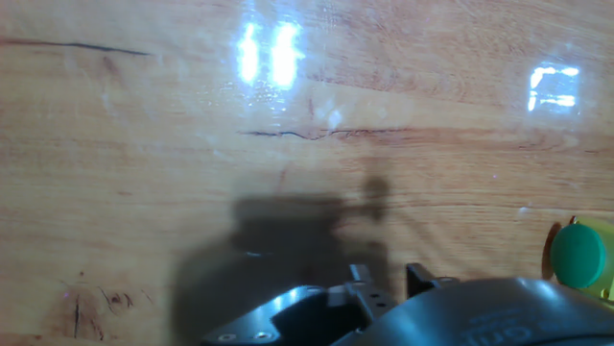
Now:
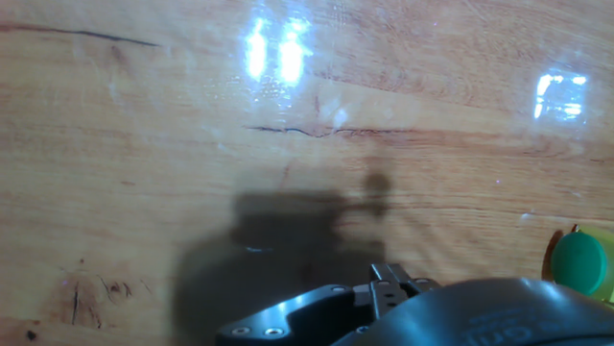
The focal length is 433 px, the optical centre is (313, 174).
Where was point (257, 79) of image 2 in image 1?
[250, 84]
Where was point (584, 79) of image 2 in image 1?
[576, 71]
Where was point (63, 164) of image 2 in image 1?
[59, 177]
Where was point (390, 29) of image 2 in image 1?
[381, 29]
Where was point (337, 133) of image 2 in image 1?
[332, 134]
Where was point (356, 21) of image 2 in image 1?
[346, 23]
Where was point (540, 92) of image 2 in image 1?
[533, 86]
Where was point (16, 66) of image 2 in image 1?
[8, 81]
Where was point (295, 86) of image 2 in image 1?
[288, 90]
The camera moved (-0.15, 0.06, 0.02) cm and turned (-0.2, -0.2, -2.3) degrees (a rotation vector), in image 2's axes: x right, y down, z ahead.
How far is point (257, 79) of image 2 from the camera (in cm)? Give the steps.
In image 1: (250, 84)
Lens distortion: small
Corrected for the turn = (250, 84) rotated by (0.2, 0.2, 2.3) degrees = (255, 80)
Parallax in x = 255 - 257 = -2 px, too small to triangulate
Estimated depth ≈ 40.2 cm
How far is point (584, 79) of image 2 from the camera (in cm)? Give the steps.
In image 1: (576, 71)
Lens distortion: small
Corrected for the turn = (576, 71) rotated by (0.2, 0.2, 2.3) degrees = (582, 80)
Parallax in x = 582 - 584 = -2 px, too small to triangulate
Estimated depth ≈ 43.6 cm
